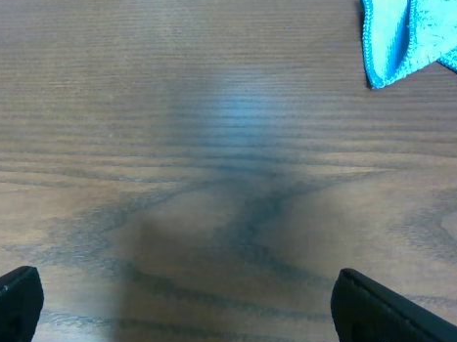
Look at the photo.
distance, fingertips to the cloth at (424, 29): 25.4 centimetres
